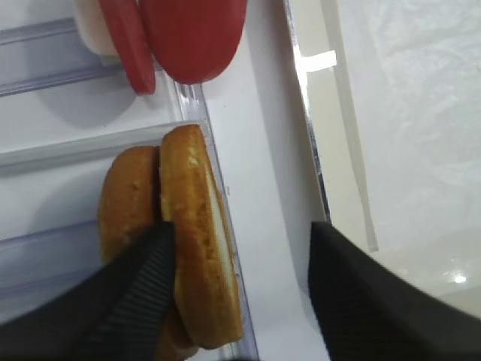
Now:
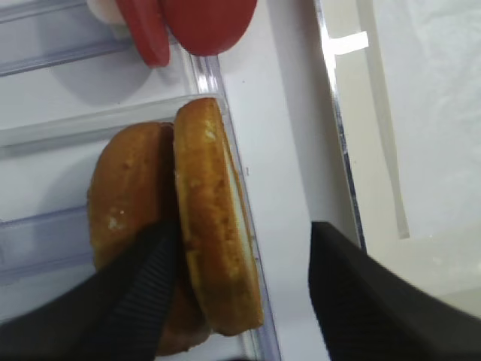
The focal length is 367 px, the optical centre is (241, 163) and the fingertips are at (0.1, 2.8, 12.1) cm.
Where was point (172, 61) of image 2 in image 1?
[157, 87]
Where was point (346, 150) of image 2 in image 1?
[320, 171]
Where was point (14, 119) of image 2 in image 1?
out of view
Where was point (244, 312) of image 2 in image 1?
[224, 327]
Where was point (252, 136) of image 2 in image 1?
[233, 157]
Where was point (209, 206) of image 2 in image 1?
[191, 228]
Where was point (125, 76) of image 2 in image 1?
[111, 100]
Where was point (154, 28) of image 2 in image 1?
[143, 57]
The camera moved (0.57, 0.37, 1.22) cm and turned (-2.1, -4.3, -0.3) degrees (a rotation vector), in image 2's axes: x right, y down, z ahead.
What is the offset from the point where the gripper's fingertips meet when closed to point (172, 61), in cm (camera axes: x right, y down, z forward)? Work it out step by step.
In image 1: (157, 87)
Lens distortion: small
Without the rotation = (157, 87) rotated by (2.1, 4.3, 0.3) degrees = (185, 74)
Shift in x = 185 - 172 = 13 px
Pixels from centre = 185 - 241 = -56 px
Depth = (focal length * move right - pixels from centre * move ahead) / shift = (367 * 0.57 - (-56) * 1.22) / 13 = (209.19 - (-68.32)) / 13 = 277.51 / 13 = 21.3 cm
Right of the camera = (x - centre x) * depth / focal length = (172 - 241) * 21.3 / 367 = -4.0 cm
Down from the camera = (y - centre y) * depth / focal length = (61 - 163) * 21.3 / 367 = -5.9 cm
From the fingertips = (right, down, depth) - fingertips = (-4.0, -5.9, 21.3) - (0.1, 2.8, 12.1) = (-4.1, -8.7, 9.2) cm
Between the fingers? no
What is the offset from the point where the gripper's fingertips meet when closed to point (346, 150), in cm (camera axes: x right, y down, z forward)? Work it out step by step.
In image 1: (320, 171)
Lens distortion: small
Without the rotation = (320, 171) rotated by (2.1, 4.3, 0.3) degrees = (349, 158)
Shift in y = 158 - 150 = 8 px, too small to triangulate
Depth ≈ 20.8 cm
Right of the camera = (x - centre x) * depth / focal length = (346 - 241) * 20.8 / 367 = 6.0 cm
Down from the camera = (y - centre y) * depth / focal length = (150 - 163) * 20.8 / 367 = -0.7 cm
From the fingertips = (right, down, depth) - fingertips = (6.0, -0.7, 20.8) - (0.1, 2.8, 12.1) = (5.9, -3.5, 8.7) cm
Between the fingers? no
